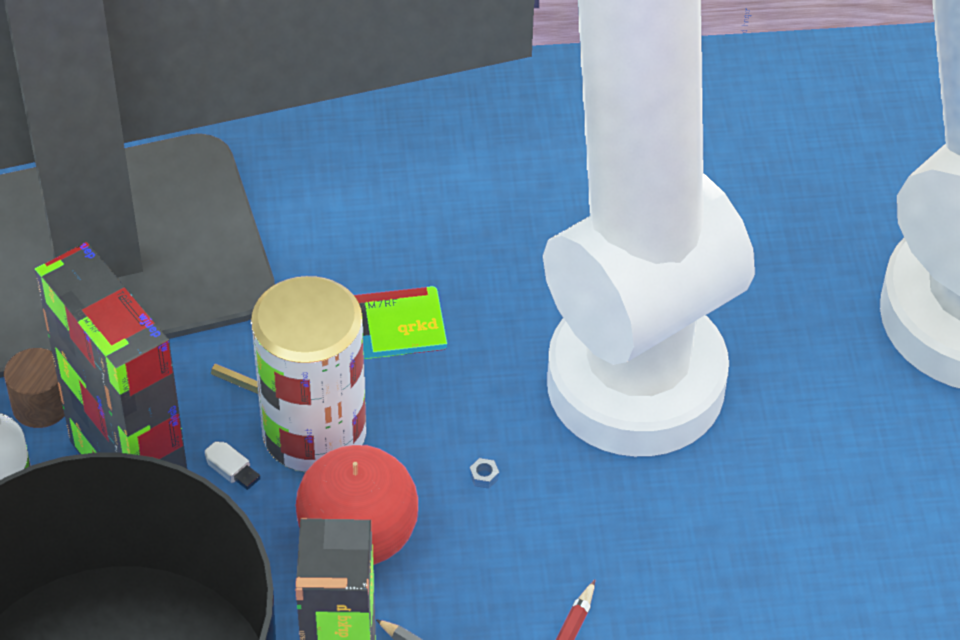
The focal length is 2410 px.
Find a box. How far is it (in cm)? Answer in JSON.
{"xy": [109, 361], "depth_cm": 135.5}
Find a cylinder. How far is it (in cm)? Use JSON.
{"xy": [34, 388], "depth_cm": 151.0}
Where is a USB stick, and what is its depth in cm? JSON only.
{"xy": [231, 465], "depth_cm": 150.9}
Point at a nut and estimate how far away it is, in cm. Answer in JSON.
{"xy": [484, 467], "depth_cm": 151.8}
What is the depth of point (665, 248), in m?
1.41
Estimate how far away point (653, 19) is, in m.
1.29
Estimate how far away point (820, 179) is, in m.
1.68
